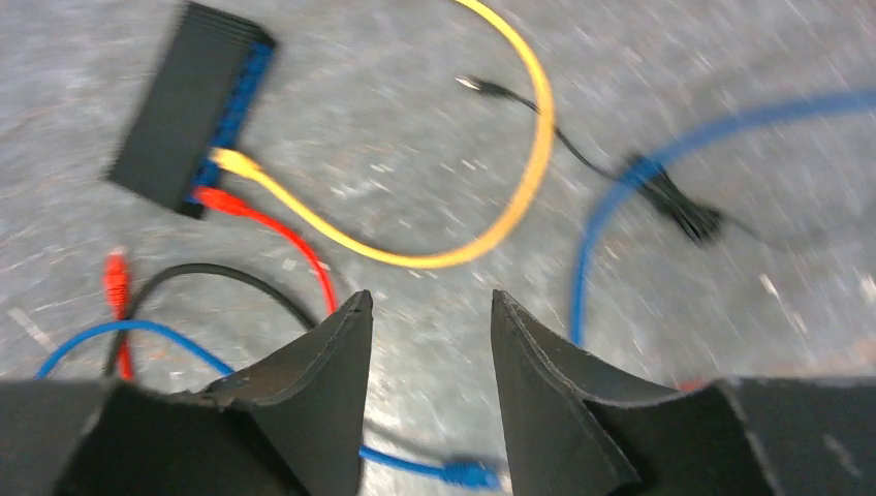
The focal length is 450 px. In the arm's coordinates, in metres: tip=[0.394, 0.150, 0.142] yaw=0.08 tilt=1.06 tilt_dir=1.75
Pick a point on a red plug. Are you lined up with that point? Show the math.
Red plug: at (117, 279)
Where the gripper would land if it went straight down: (474, 312)
Gap right in the image ≈ -0.256 m
Gap up in the image ≈ 0.025 m
Image right, in the arm's axes = (cos(yaw), sin(yaw)) = (cos(0.08), sin(0.08)) = (0.997, 0.080)
Image up, in the arm's axes = (-sin(yaw), cos(yaw)) = (-0.080, 0.997)
Move = gap right × image right + gap up × image up = -0.256 × (0.997, 0.080) + 0.025 × (-0.080, 0.997) = (-0.257, 0.004) m
Target = tip + move = (0.394, 0.150) + (-0.257, 0.004) = (0.137, 0.154) m
Distance to move = √((-0.257)² + 0.004²) = 0.257 m
Lined up (within 0.02 m)? 0.257 ≥ 0.02, so no
